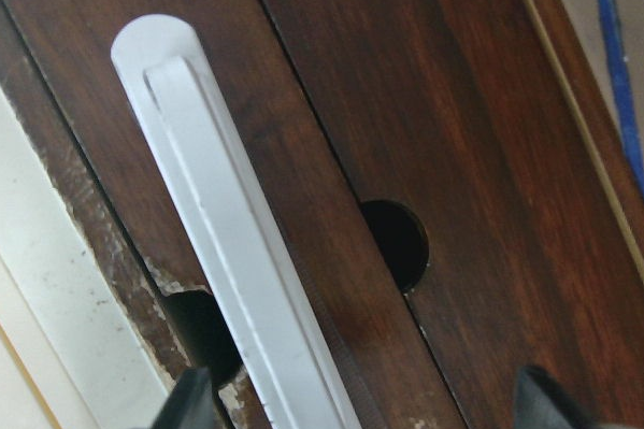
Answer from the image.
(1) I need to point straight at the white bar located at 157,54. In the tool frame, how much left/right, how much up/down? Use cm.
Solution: The in-plane displacement from the gripper axis to the white bar located at 157,54 amounts to 6.6 cm to the left and 9.7 cm up.
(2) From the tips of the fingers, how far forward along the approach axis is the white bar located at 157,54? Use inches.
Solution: Approx. 0.9 in.
